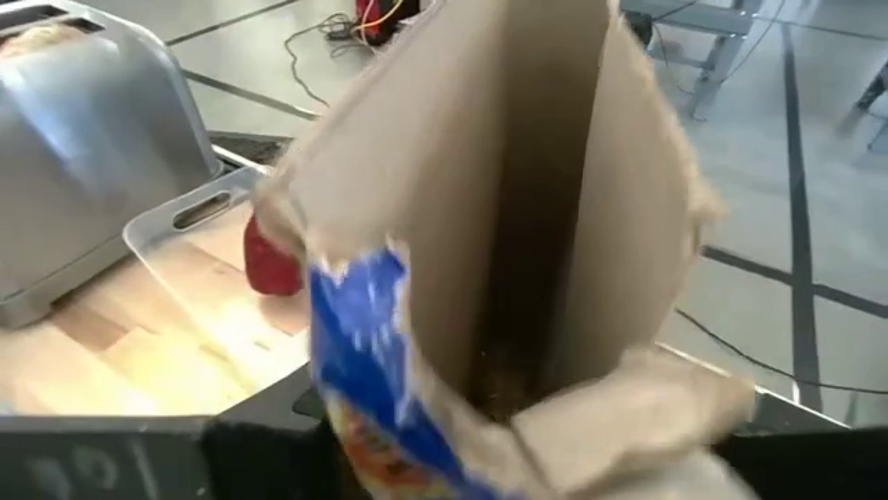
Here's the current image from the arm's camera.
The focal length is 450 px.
fingertips to the toaster at pixel column 106, row 150 along approach axis - 306 mm
fingertips to the red fruit at pixel column 272, row 268 along approach axis - 270 mm
the toaster at pixel column 106, row 150 offset from gripper (L/R) - Left by 318 mm
